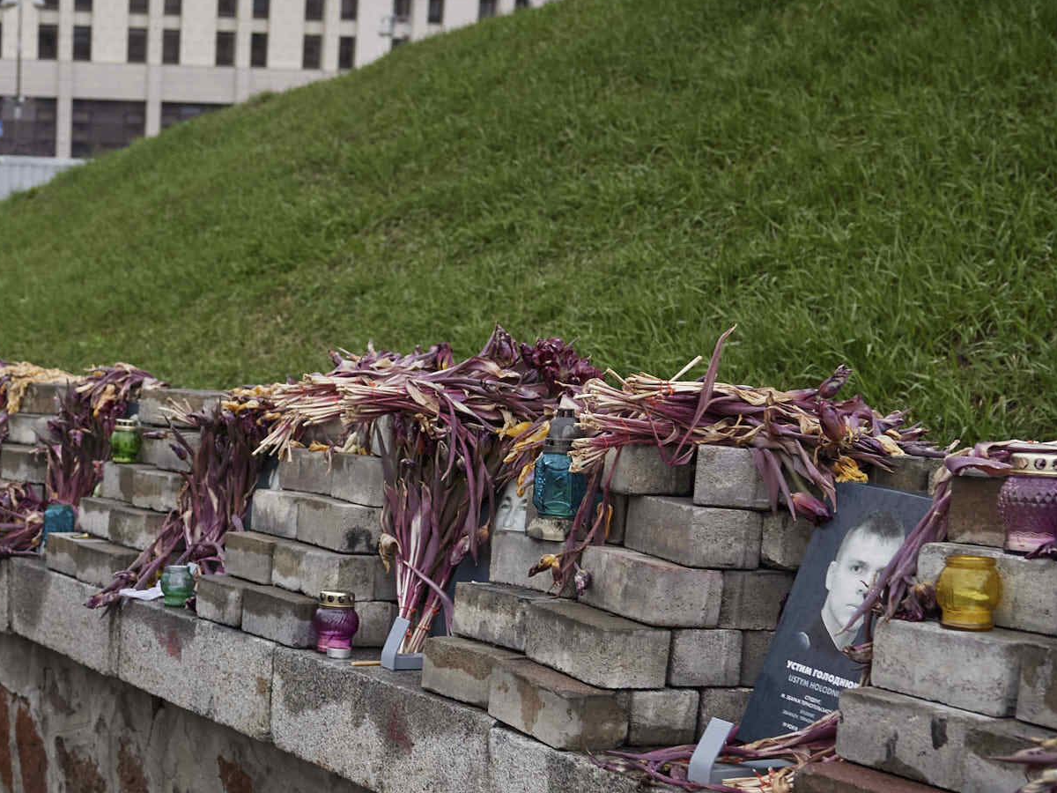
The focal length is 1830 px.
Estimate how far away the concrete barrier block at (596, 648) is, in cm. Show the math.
Edges: (524, 623), (667, 669)
Real size ≈ 29.2 cm
Apparent size = √((667 − 524)² + (669 − 623)²) = 150 px
Depth = focal length × real size ÷ apparent size = 1830 × 29.2 ÷ 150 = 356.2 cm
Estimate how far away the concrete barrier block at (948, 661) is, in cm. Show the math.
Edges: (872, 657), (1018, 678)
Real size ≈ 23.5 cm
Apparent size = √((1018 − 872)² + (678 − 657)²) = 148 px
Depth = focal length × real size ÷ apparent size = 1830 × 23.5 ÷ 148 = 290.6 cm
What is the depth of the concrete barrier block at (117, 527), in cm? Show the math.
Edges: (78, 516), (159, 529)
Real size ≈ 25.7 cm
Apparent size = √((159 − 78)² + (529 − 516)²) = 82 px
Depth = focal length × real size ÷ apparent size = 1830 × 25.7 ÷ 82 = 573.5 cm
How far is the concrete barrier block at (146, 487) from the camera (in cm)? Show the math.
Edges: (103, 477), (179, 495)
Real size ≈ 24.1 cm
Apparent size = √((179 − 103)² + (495 − 477)²) = 78 px
Depth = focal length × real size ÷ apparent size = 1830 × 24.1 ÷ 78 = 565.4 cm
